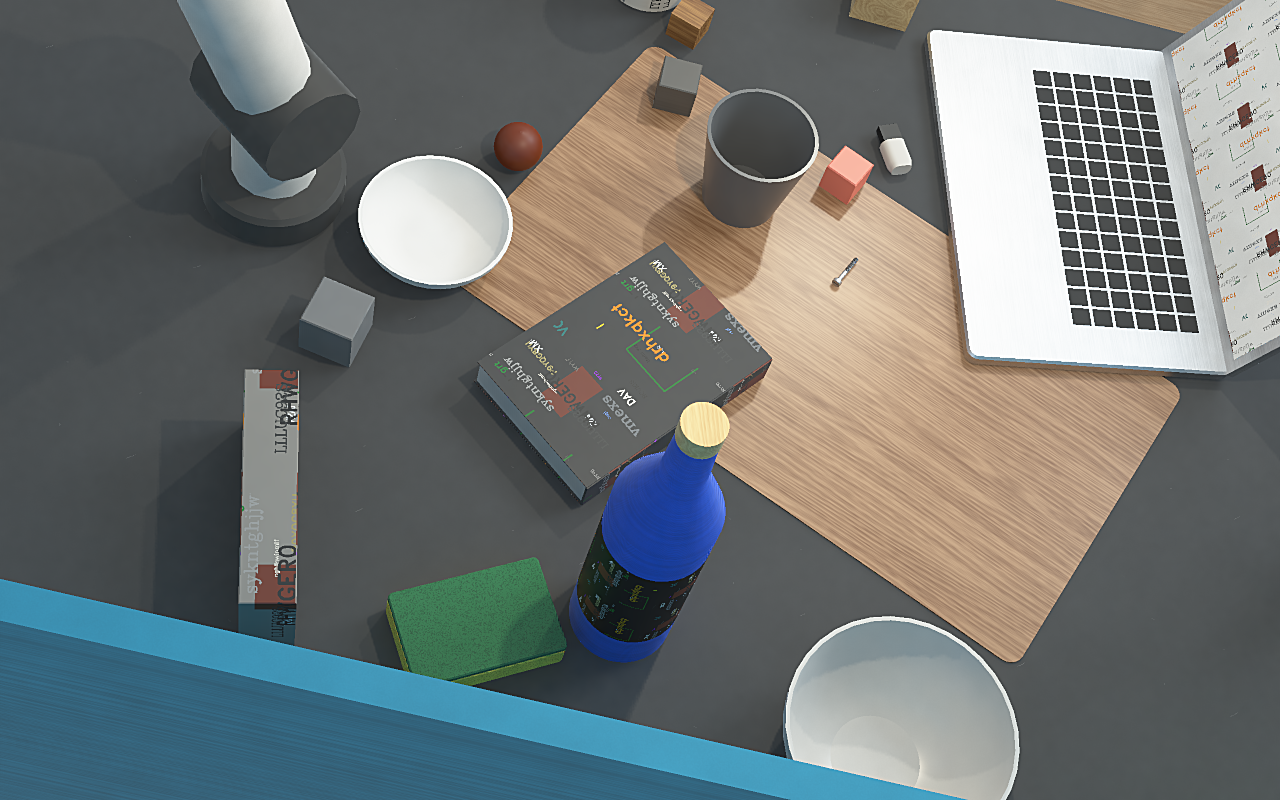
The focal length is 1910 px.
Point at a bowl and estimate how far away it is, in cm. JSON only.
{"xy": [435, 222], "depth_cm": 152.2}
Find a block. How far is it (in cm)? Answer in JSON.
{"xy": [677, 86], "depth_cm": 159.4}
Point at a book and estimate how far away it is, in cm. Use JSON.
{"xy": [620, 370], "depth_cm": 145.7}
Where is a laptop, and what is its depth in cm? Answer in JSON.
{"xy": [1115, 197], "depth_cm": 164.8}
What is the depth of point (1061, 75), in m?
1.70
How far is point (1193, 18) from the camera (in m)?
2.74
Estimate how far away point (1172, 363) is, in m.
1.57
